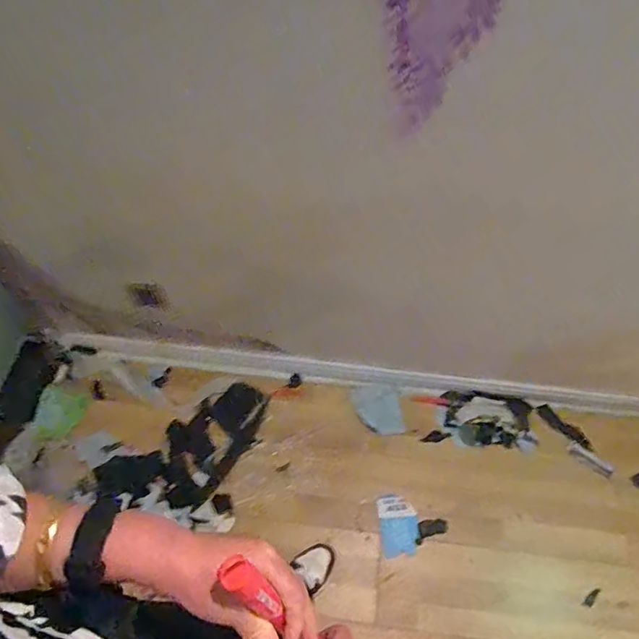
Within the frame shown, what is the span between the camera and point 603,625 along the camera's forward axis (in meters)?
1.206

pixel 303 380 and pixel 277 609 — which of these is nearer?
pixel 277 609

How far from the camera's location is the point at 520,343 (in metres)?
1.426

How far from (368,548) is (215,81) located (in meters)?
1.105

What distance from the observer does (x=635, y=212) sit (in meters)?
1.204

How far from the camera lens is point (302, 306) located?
138.5 centimetres

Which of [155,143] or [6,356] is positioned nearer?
[155,143]

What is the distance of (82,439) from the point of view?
4.707ft

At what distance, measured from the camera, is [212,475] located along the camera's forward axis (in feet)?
4.545

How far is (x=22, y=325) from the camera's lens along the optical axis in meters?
1.371

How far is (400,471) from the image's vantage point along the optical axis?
1397 mm

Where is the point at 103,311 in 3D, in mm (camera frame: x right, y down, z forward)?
(-566, -22, 1338)

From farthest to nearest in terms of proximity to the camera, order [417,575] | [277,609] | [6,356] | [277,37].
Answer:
[6,356]
[417,575]
[277,37]
[277,609]

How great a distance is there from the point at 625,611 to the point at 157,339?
1.378 metres

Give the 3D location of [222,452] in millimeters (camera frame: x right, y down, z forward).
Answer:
(-270, 371, 1433)

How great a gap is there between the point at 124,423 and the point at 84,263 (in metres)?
0.510

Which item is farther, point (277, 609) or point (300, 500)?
point (300, 500)

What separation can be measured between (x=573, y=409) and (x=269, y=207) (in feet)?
3.342

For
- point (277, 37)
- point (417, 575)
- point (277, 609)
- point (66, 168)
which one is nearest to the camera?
point (277, 609)

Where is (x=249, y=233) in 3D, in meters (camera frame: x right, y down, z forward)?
(-0.165, -0.204, 1.210)

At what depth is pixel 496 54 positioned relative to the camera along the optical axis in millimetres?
745

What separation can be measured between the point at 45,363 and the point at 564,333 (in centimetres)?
145.7

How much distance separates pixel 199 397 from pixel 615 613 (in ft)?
3.899
